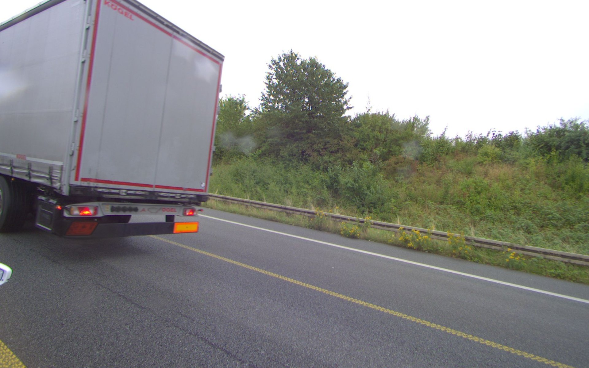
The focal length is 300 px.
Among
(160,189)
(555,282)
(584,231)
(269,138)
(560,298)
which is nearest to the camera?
(160,189)

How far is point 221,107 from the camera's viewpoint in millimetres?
5783

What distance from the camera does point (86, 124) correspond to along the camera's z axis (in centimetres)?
407

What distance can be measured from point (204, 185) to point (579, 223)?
15.3m

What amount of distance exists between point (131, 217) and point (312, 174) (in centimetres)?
1589

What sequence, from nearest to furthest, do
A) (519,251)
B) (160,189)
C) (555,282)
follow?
(160,189)
(555,282)
(519,251)

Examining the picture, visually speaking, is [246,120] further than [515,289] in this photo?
Yes

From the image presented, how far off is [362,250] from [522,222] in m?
8.39

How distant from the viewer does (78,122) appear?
13.2 ft

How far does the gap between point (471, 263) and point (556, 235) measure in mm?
6002

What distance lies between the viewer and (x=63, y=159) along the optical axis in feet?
13.5

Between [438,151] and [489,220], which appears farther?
[438,151]

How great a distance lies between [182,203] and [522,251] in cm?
1060

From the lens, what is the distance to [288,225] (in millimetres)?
13337

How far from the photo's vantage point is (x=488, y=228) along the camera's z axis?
13.5m

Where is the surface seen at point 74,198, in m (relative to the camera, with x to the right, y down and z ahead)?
(-2.95, 0.08, 4.02)

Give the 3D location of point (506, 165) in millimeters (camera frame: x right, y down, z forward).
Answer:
(12367, -1516, 17796)

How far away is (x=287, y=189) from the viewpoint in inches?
759

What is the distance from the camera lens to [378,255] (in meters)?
8.61

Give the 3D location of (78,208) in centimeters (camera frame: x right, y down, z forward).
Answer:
(-299, 21, 417)

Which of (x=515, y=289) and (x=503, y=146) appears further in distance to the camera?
(x=503, y=146)

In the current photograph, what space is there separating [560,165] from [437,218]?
7.72 meters

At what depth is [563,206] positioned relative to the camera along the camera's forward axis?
43.8 feet
